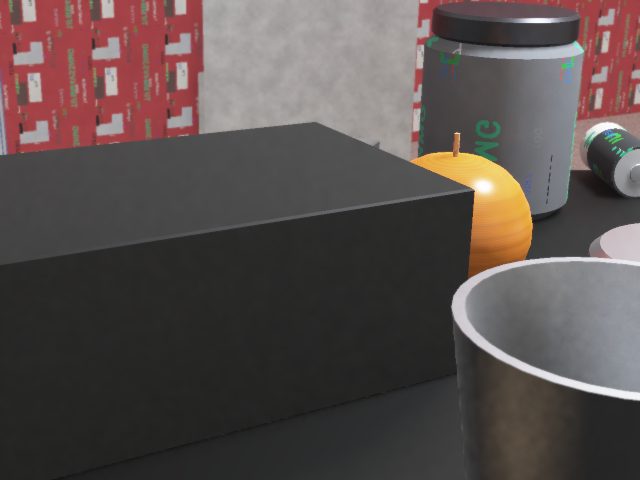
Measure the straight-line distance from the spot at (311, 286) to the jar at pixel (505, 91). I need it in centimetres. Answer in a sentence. The distance of the spot at (311, 286) from the jar at pixel (505, 91) is about 23.3 centimetres.
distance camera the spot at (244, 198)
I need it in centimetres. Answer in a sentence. Along the camera's viewing axis, the spot at (244, 198) is 33.6 centimetres out.
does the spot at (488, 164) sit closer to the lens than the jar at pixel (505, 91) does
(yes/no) yes
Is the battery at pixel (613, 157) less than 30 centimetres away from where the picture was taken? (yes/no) no
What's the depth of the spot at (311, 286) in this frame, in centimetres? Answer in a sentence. From where the picture was taken, the spot at (311, 286) is about 33.1 centimetres away.
